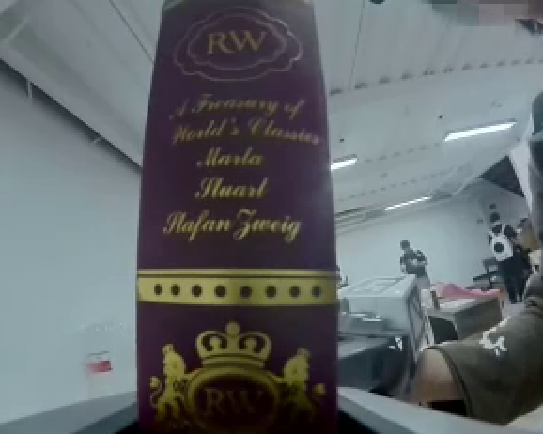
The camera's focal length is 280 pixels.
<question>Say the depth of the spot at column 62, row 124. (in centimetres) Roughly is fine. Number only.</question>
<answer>151</answer>
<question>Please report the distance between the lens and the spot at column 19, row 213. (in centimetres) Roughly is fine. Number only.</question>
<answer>104</answer>
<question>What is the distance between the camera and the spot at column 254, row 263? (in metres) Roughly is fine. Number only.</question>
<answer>0.07</answer>
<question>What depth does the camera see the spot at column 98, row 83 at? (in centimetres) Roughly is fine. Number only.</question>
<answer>156</answer>
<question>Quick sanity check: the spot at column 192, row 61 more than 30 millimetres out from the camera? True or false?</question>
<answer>True</answer>
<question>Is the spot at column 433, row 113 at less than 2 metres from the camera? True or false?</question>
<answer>False</answer>
